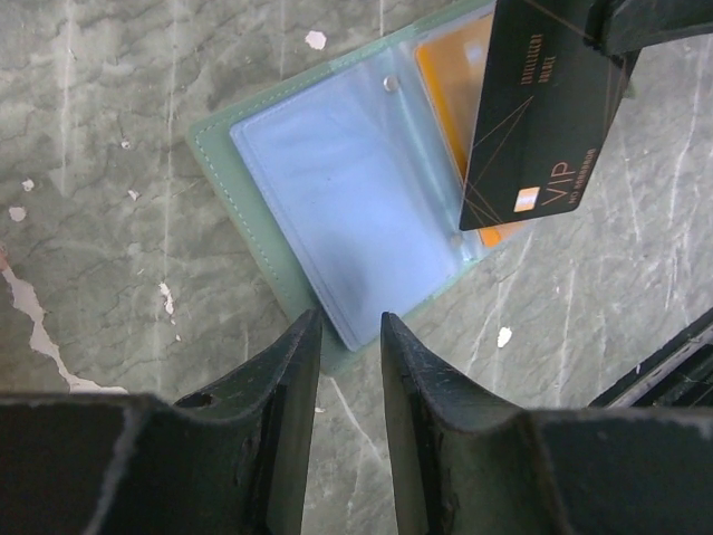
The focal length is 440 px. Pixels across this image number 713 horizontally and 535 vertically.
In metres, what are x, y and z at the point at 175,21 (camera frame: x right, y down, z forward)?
(-0.057, -0.078, 0.137)

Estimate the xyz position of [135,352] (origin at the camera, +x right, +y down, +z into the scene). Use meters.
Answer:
(-0.073, 0.028, 0.143)

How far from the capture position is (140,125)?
136mm

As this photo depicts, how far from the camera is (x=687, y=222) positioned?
11.26 inches

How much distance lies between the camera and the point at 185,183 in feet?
0.471

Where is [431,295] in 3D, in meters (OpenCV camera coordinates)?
(0.033, 0.012, 0.192)

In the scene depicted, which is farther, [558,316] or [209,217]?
[558,316]

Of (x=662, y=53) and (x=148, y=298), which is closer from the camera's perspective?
(x=148, y=298)

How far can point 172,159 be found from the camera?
141 mm

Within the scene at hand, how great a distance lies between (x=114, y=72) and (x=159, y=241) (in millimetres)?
53

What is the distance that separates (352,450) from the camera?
0.186 meters

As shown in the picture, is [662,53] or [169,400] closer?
[169,400]

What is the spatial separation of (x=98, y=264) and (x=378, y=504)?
15.4 centimetres

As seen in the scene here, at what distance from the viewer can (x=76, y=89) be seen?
12.7 cm

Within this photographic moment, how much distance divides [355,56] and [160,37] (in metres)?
0.068

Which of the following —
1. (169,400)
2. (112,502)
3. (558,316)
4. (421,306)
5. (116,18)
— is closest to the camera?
(112,502)

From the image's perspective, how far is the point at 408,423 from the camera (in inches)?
3.26

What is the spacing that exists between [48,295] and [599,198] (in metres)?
0.258

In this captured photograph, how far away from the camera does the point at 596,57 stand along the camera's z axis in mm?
135

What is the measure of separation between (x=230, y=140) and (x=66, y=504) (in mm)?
134

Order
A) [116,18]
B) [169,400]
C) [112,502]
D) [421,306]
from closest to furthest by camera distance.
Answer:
[112,502] → [116,18] → [169,400] → [421,306]

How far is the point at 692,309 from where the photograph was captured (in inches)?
11.90

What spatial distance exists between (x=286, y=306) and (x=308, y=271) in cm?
1.5
